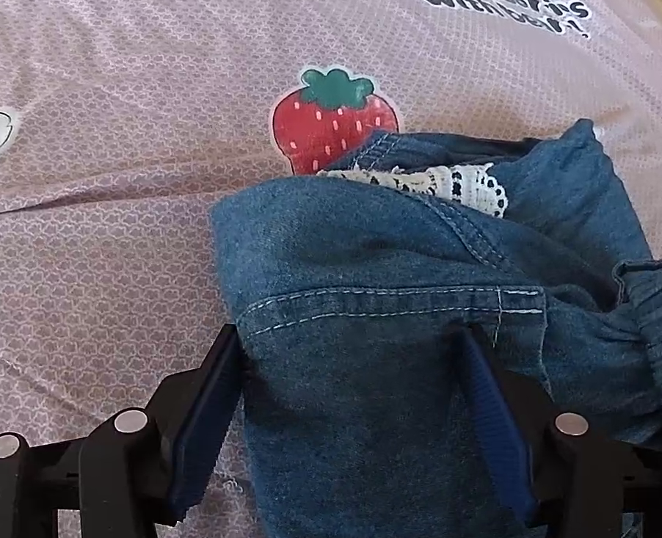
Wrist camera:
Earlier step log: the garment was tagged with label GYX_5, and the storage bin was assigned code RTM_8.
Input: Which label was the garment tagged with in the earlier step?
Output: The garment was tagged with label GYX_5.
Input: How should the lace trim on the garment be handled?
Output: Gently, without snagging or pulling it.
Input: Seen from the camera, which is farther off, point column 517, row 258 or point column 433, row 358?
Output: Point column 517, row 258.
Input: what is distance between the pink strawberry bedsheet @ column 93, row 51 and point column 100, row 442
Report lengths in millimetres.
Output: 171 mm.
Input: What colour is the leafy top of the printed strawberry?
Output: The leafy top of the printed strawberry is green.
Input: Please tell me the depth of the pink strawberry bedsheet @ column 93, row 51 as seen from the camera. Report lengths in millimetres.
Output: 164 mm.
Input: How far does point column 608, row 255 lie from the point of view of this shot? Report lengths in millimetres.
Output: 147 mm.
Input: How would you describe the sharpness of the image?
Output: Somewhat soft, with slight blur.
